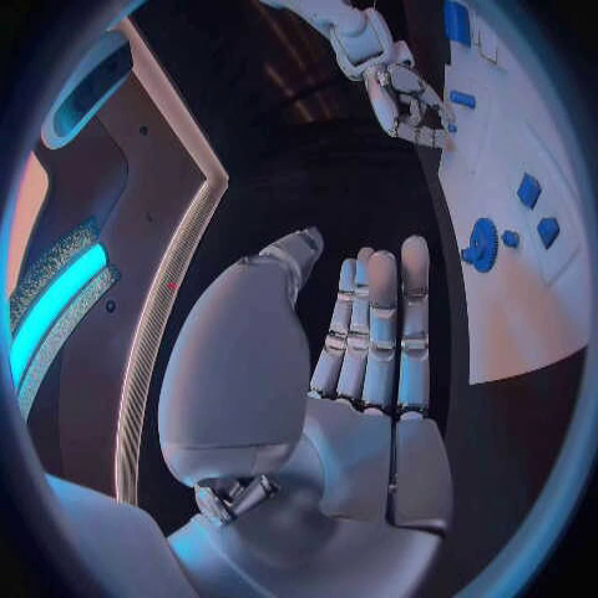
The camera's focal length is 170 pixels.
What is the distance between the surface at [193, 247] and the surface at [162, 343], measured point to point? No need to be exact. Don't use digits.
Twenty-eight inches.

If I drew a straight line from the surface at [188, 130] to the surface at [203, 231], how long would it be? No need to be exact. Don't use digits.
Thirty-one inches.

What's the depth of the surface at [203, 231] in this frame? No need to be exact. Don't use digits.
Fifty-one inches.

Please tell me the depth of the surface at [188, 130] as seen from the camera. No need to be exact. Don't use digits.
Forty inches.

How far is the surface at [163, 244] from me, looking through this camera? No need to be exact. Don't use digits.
Forty-two inches.

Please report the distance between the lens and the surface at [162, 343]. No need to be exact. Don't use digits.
Forty-three inches.

